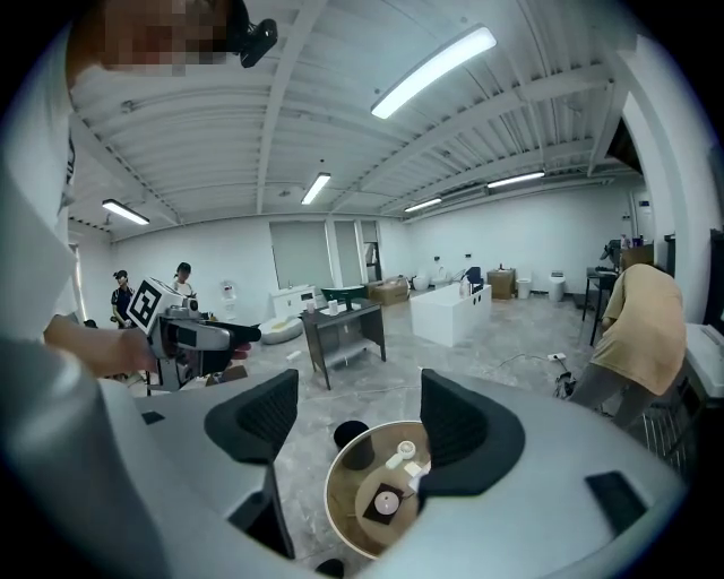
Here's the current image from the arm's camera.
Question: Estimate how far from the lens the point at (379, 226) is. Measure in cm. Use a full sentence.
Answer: Relative to the camera, the point at (379, 226) sits at a depth of 551.6cm.

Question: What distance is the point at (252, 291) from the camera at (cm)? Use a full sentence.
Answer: The range from the camera to the point at (252, 291) is 367.0cm.

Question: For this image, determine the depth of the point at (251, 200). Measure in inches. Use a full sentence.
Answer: The z-distance from the camera to the point at (251, 200) is 122.9in.

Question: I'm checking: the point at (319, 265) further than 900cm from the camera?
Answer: no

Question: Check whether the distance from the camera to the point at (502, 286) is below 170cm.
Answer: no

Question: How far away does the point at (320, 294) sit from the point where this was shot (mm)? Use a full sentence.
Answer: The camera sees the point at (320, 294) at a depth of 4571mm.

